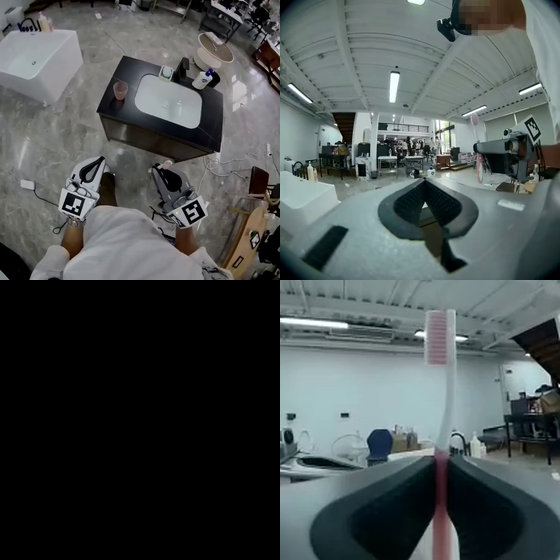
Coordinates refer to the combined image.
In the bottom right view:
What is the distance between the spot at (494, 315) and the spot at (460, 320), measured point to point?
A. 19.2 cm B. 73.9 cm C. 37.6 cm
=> B
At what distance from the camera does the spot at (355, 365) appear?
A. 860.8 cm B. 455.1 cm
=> B
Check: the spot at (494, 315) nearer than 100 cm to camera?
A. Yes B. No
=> B
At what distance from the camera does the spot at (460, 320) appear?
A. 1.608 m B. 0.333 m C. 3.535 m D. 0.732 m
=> C
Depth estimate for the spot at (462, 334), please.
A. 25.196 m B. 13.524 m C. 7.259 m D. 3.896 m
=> D
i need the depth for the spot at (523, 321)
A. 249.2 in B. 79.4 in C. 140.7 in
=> C
